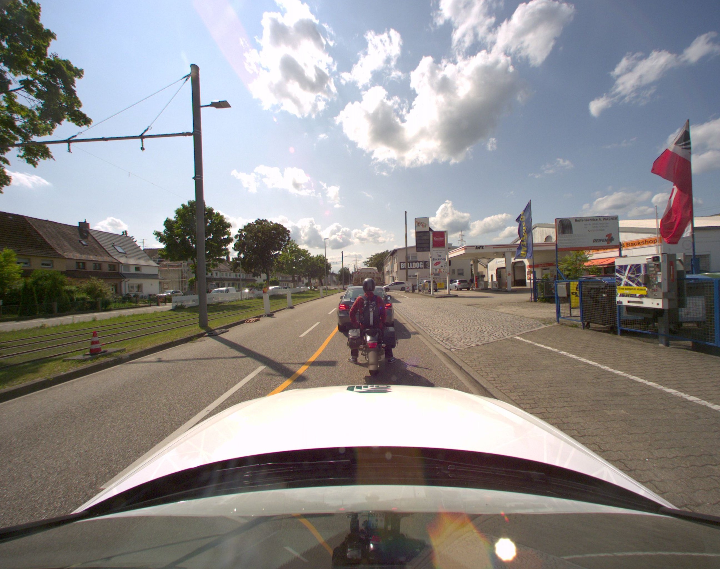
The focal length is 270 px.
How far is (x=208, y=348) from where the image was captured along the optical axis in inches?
282

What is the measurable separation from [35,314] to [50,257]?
14451 mm

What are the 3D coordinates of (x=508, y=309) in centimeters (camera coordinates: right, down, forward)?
(662, 122, 1240)

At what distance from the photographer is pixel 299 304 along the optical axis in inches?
872

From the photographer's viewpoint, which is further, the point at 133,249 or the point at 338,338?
the point at 133,249

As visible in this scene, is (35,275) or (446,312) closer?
(446,312)

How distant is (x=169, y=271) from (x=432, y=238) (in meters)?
47.3

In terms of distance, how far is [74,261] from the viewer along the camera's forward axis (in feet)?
101

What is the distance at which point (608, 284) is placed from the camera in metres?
6.70

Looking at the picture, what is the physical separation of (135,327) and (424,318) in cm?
1274

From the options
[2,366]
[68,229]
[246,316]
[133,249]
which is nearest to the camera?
[2,366]

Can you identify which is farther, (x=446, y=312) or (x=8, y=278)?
(x=8, y=278)

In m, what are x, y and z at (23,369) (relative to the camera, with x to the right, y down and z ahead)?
(-7.15, 1.78, 5.64)

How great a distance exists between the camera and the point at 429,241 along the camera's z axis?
25.5m

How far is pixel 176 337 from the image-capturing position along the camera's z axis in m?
8.19

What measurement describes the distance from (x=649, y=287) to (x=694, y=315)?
75cm

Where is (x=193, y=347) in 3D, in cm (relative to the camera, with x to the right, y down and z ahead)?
(-467, 174, 733)

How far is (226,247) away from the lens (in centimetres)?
2600

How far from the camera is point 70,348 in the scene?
25.7ft

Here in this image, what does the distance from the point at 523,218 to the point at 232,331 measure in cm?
1727

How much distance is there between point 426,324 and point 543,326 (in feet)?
11.3

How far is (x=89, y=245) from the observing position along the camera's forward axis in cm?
3484

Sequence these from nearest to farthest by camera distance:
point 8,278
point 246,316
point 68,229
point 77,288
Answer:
point 246,316, point 8,278, point 77,288, point 68,229
